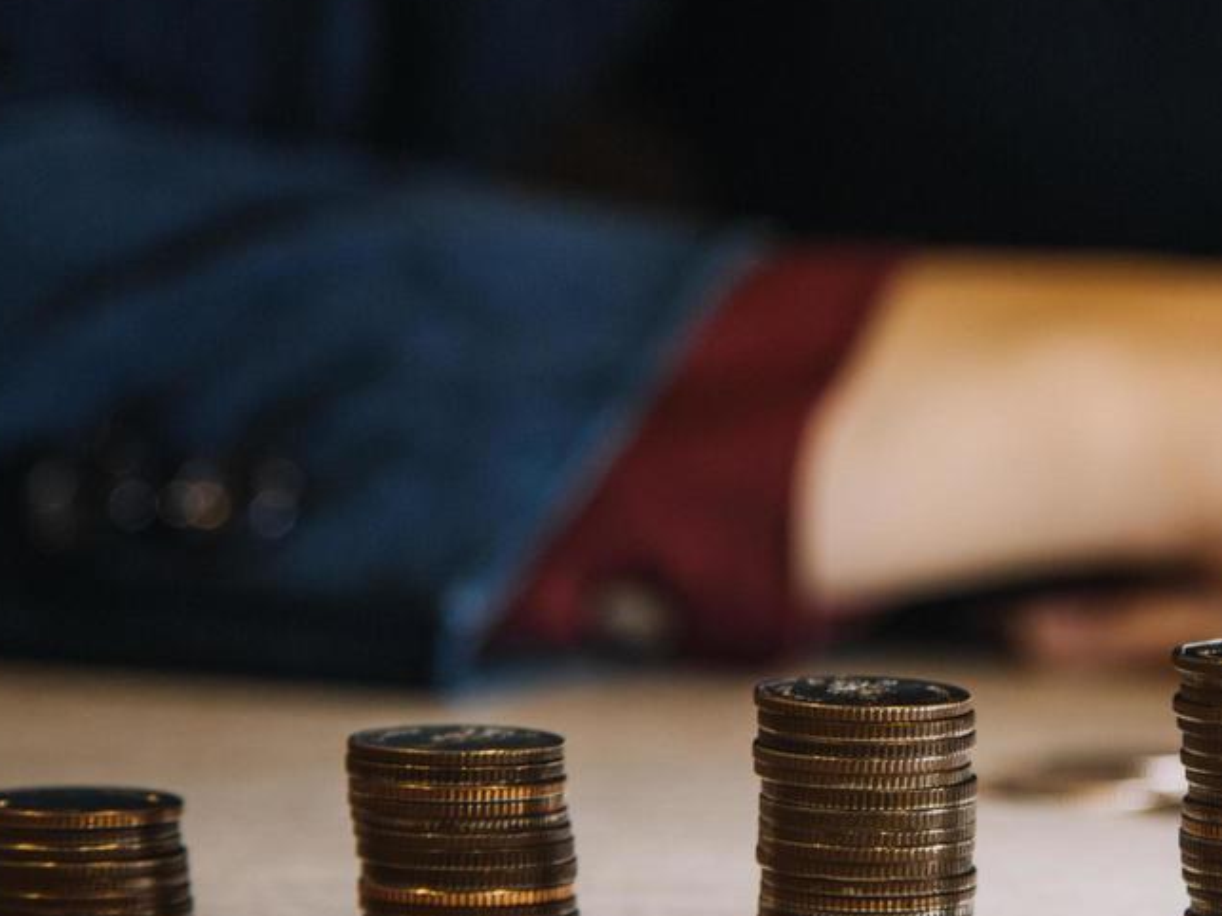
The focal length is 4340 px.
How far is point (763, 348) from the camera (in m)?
0.64
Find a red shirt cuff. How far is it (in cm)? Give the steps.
Location: (709, 481)
Edges: (612, 648), (846, 249)
Size in the image = √((846 - 612)² + (648 - 249)²) = 463 px
Real size ≈ 6.6 cm
Distance from the camera = focal length × real size / size in the image = 4340 × 6.6 / 463 = 61.9 cm
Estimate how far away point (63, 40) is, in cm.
73.0
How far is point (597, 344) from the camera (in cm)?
63.9
